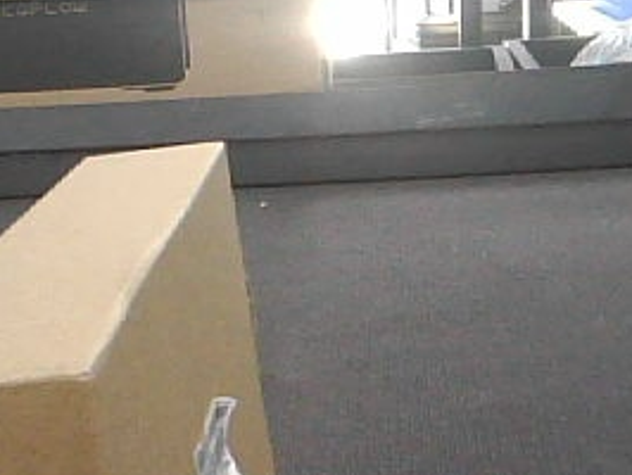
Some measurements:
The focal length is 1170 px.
please estimate depth for the surface at column 162, row 10
I need it in cm. Say it as you would aloud. Ninety-eight centimetres
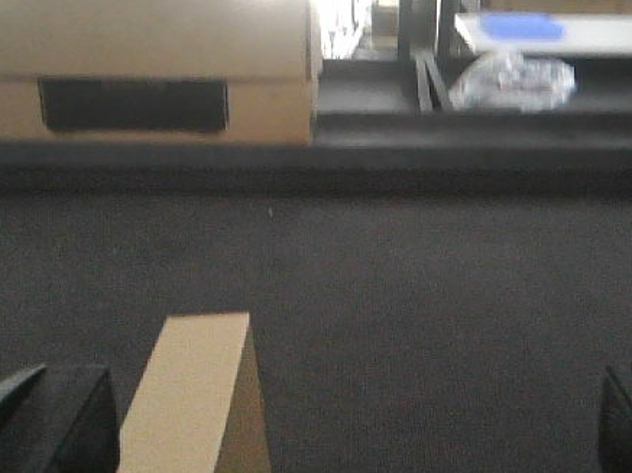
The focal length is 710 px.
please estimate depth for the tan package at column 185, row 444
I need it in cm. Say it as you would aloud. Thirty-five centimetres
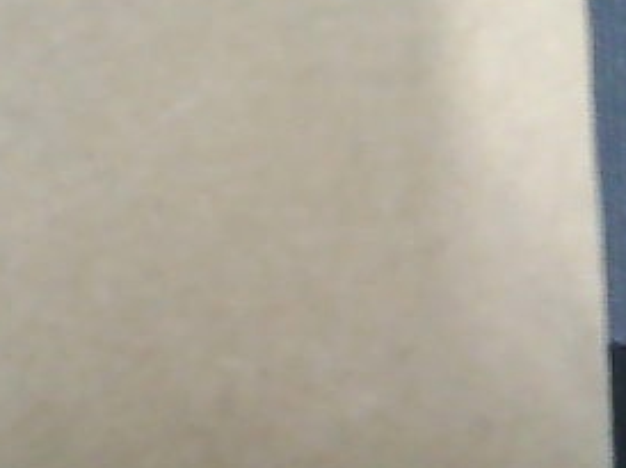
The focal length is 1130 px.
please estimate depth for the surface at column 494, row 76
I need it in cm. Say it as you would aloud. Eight centimetres
